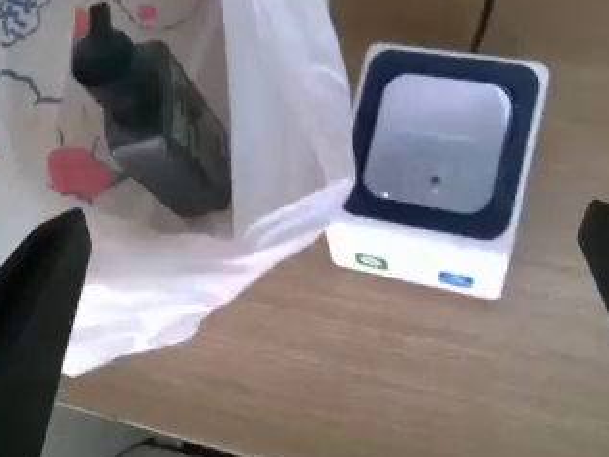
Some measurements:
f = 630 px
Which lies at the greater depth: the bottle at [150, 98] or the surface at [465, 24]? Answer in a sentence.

Measured from the camera, the farther of the bottle at [150, 98] and the surface at [465, 24] is the surface at [465, 24].

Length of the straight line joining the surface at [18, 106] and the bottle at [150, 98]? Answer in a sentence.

The bottle at [150, 98] lies at a distance from the surface at [18, 106] of about 87mm.

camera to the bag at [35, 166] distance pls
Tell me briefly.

The bag at [35, 166] lies at roughly 346mm from the camera.

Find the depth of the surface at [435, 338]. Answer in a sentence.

As far as I can tell, the surface at [435, 338] is 337mm from the camera.

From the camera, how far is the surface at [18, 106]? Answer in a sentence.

The distance from the camera to the surface at [18, 106] comes out to 332mm.

